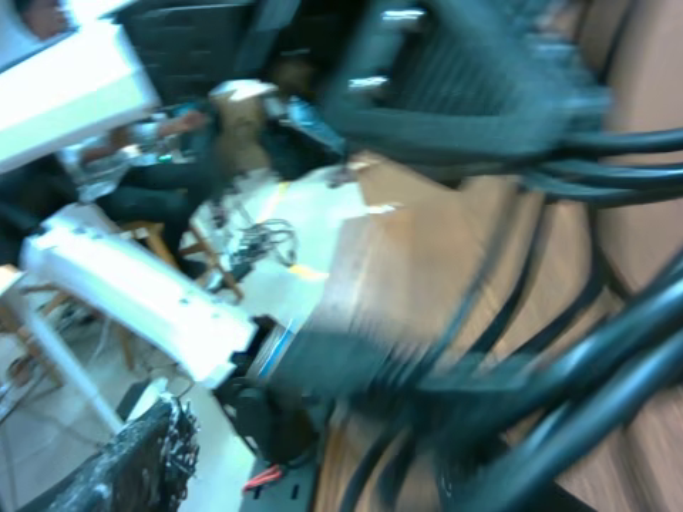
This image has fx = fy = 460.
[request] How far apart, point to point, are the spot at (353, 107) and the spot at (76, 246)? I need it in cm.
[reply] 32.2 centimeters
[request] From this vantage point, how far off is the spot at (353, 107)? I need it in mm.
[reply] 147 millimeters
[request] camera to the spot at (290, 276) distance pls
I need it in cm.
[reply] 263.1 centimeters
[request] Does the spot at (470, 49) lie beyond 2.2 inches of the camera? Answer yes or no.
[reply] yes
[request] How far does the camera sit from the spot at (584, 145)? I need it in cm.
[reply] 9.9 centimeters
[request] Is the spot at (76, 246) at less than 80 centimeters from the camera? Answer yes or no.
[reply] yes
